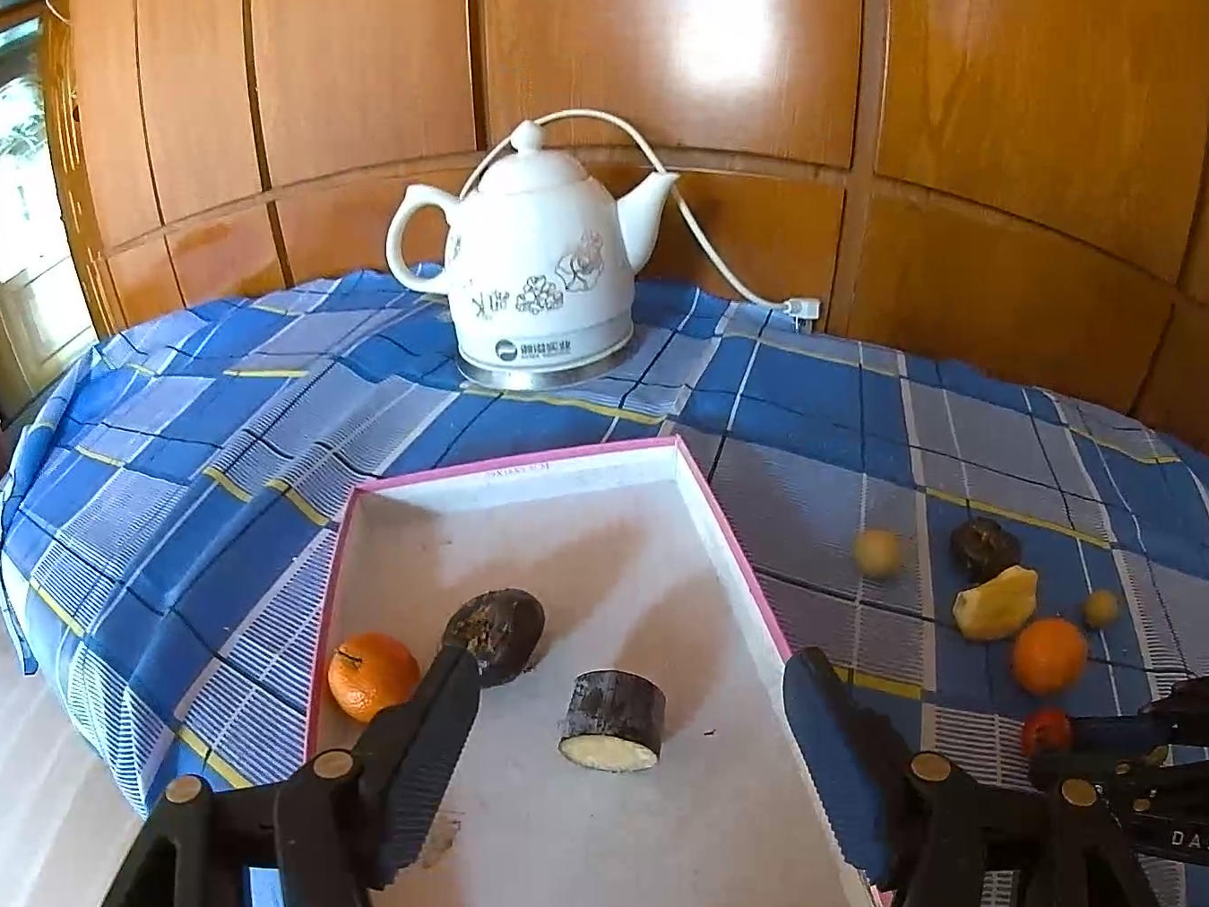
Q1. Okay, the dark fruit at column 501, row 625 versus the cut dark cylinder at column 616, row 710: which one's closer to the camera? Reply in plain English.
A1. The cut dark cylinder is the nearer one.

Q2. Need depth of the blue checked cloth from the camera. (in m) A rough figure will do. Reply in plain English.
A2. I'd say 0.21 m.

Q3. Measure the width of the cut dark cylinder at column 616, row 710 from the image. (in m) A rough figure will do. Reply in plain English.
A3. My estimate is 0.03 m.

